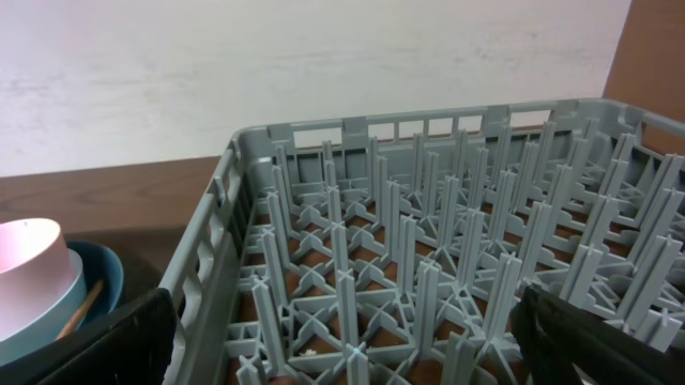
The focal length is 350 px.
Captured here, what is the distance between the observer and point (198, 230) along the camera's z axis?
0.251 m

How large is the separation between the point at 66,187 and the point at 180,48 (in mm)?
281

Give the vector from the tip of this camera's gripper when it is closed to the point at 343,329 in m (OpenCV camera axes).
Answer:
(0.003, 0.062, 0.147)

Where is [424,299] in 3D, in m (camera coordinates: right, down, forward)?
(0.055, 0.070, 0.223)

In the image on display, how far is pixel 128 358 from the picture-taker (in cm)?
7.2

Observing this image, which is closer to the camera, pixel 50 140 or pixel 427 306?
pixel 427 306

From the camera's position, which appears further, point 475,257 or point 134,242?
point 134,242

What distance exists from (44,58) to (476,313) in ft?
2.148

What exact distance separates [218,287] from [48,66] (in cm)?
48.5

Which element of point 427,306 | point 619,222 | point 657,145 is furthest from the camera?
point 657,145

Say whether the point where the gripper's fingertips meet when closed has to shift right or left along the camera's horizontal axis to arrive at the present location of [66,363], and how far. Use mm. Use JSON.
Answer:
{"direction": "left", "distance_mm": 47}

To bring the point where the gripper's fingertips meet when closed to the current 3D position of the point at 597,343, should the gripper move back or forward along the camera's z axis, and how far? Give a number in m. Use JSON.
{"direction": "back", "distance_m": 0.028}

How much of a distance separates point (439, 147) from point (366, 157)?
96mm

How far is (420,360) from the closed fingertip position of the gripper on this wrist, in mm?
184

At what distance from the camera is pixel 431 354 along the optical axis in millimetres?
245

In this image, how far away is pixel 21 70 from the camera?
1.665 ft

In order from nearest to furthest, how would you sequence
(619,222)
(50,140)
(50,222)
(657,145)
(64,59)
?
1. (50,222)
2. (619,222)
3. (657,145)
4. (64,59)
5. (50,140)

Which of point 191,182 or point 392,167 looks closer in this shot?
point 392,167

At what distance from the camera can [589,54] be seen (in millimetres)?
570

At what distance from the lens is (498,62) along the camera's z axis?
1.849 ft

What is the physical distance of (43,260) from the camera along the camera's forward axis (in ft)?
0.832

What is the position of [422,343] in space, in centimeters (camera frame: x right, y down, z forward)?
(5.9, 10.8, 24.5)

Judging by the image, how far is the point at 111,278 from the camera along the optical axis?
0.983 feet

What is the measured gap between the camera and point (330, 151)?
16.49 inches

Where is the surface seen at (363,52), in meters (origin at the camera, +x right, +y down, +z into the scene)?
(0.037, -0.215, 0.539)

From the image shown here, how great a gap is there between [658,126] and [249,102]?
53.9cm

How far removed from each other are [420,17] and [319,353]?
0.485 m
